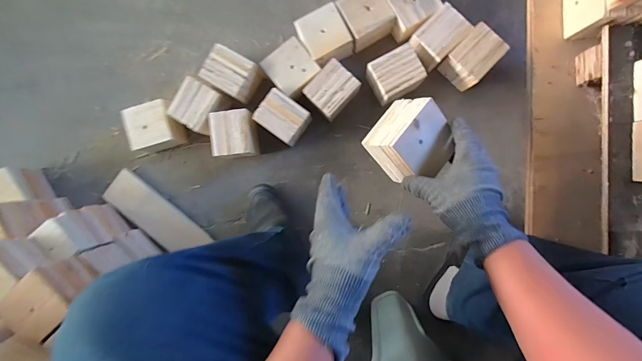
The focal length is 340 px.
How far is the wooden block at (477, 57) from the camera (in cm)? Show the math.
Opposite edges: (496, 33), (450, 82)
Physical span ≈ 14.3 cm
Span in the image = √((496 - 450)² + (82 - 33)²) = 67 px
Depth = focal length · physical span / span in the image = 340 · 14.3 / 67 = 72.6 cm
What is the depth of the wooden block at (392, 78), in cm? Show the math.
Opposite edges: (371, 87), (420, 60)
Physical span ≈ 12.0 cm
Span in the image = √((420 - 371)² + (87 - 60)²) = 56 px
Depth = focal length · physical span / span in the image = 340 · 12.0 / 56 = 72.9 cm
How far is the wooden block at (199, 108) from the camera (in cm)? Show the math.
Opposite edges: (183, 81), (229, 107)
Physical span ≈ 12.0 cm
Span in the image = √((229 - 183)² + (107 - 81)²) = 53 px
Depth = focal length · physical span / span in the image = 340 · 12.0 / 53 = 77.0 cm
